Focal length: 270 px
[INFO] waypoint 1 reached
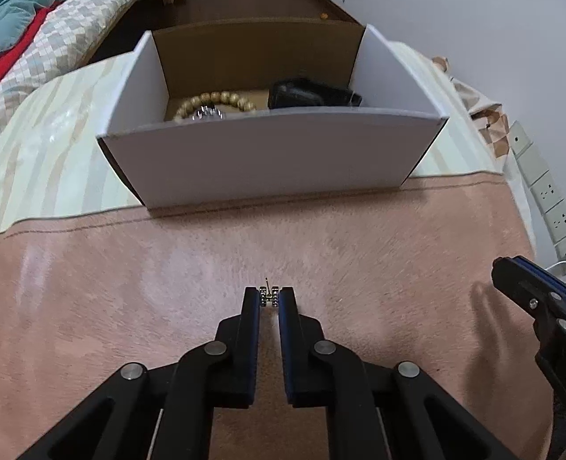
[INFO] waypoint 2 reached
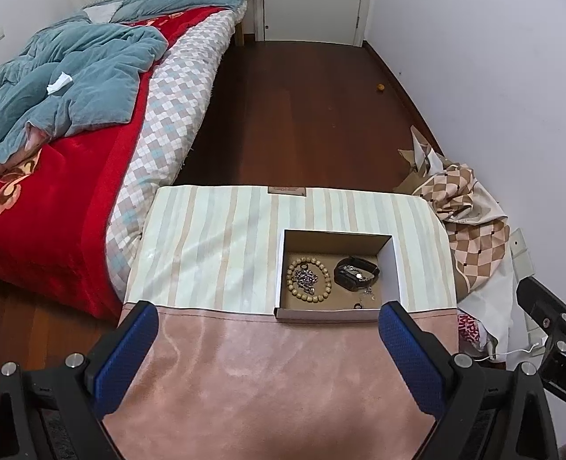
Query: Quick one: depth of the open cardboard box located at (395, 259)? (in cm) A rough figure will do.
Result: 39 cm
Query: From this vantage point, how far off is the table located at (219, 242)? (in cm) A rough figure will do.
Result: 46 cm
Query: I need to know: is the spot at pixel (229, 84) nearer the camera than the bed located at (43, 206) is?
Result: no
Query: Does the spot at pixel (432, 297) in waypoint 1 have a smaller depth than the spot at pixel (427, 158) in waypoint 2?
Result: yes
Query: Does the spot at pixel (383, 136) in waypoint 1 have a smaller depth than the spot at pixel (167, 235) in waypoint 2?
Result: yes
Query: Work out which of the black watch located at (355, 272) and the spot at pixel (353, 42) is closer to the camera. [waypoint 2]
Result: the black watch located at (355, 272)
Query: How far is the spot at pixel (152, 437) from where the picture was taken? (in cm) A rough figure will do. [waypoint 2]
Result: 29 cm
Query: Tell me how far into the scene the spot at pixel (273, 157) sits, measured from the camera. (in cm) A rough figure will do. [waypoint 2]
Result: 119 cm
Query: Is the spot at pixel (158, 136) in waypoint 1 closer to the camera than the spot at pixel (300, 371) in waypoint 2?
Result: yes
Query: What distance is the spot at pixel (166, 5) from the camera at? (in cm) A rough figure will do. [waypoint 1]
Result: 135 cm
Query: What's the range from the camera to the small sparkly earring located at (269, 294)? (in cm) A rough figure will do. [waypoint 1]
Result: 15 cm
